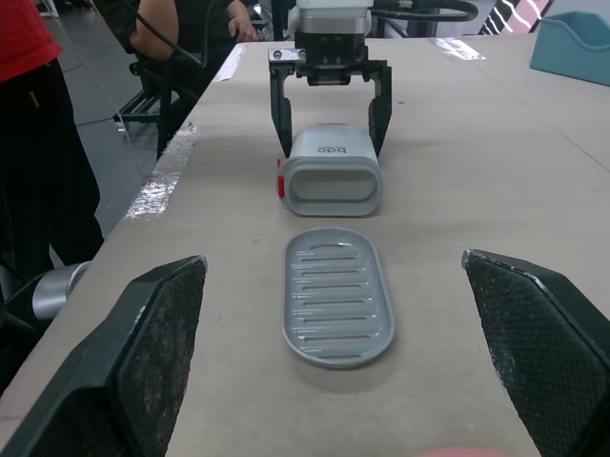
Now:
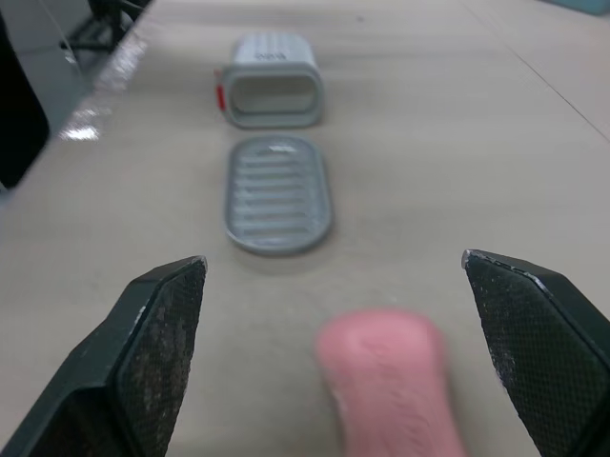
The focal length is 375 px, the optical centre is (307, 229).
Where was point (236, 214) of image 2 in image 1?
[294, 317]
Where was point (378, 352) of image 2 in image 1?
out of view
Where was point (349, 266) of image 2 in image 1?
[418, 384]
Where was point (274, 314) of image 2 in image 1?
[340, 443]
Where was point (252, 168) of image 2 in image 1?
[308, 263]
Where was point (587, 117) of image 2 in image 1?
out of view
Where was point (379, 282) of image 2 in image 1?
[454, 407]
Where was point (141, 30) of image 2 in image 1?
[197, 117]
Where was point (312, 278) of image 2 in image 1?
[379, 398]
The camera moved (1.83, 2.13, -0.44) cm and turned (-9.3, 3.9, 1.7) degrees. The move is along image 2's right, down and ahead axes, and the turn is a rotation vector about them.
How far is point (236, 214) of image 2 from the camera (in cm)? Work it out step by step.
Same point in image 1: (294, 317)
Lens distortion: small
With the camera's turn undone = (294, 317) rotated by (9.3, -3.9, -1.7) degrees = (271, 256)
Shift in y = 256 - 214 = 42 px
Pixels from centre = 256 - 229 = 27 px
Depth = (focal length * move down - pixels from centre * move ahead) / shift = (375 * 2.13 - 27 * (-0.44)) / 42 = (798.75 - (-11.88)) / 42 = 810.63 / 42 = 19.3 cm
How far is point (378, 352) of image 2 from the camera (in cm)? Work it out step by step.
Same point in image 1: out of view, so can't triangulate
Depth by eye ≈ 12.7 cm
